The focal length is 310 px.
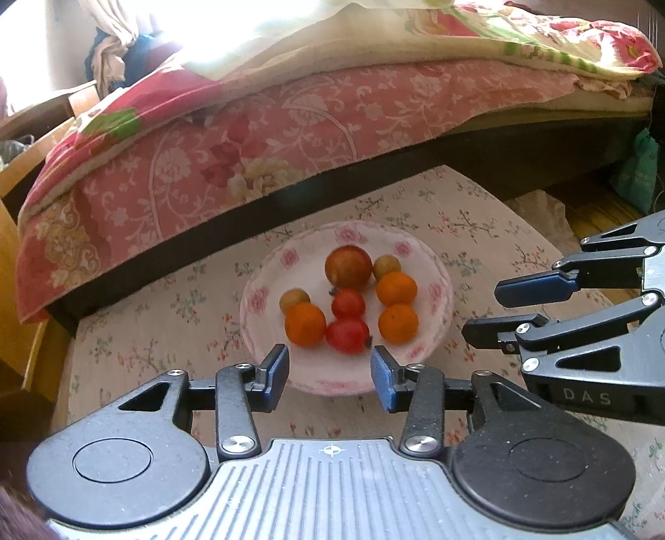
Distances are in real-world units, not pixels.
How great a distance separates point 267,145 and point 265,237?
0.367ft

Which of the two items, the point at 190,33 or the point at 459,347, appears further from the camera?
the point at 190,33

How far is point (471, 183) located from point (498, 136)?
12.7cm

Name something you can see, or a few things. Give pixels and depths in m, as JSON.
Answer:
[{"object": "bed", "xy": [249, 137], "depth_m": 0.307}, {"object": "plate", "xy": [266, 291], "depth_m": 0.290}, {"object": "tabletop", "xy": [146, 332], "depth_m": 0.300}]

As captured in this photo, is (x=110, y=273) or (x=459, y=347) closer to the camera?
(x=459, y=347)

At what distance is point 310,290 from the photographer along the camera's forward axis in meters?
0.296

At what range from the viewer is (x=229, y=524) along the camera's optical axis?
0.035m

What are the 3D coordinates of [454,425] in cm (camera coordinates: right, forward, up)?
(9.2, 20.1, -10.8)

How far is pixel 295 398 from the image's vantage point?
0.237 m

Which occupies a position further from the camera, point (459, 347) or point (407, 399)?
point (459, 347)

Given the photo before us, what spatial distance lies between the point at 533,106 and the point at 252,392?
1.932ft

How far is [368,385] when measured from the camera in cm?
20.6

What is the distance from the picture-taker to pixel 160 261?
33.7 cm

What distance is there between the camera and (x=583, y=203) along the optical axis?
0.736 meters

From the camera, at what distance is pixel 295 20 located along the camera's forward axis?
0.944 feet

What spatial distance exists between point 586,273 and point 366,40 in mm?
344

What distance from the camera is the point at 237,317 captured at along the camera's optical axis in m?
0.300

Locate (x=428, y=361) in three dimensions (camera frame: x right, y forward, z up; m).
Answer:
(0.079, 0.240, -0.066)
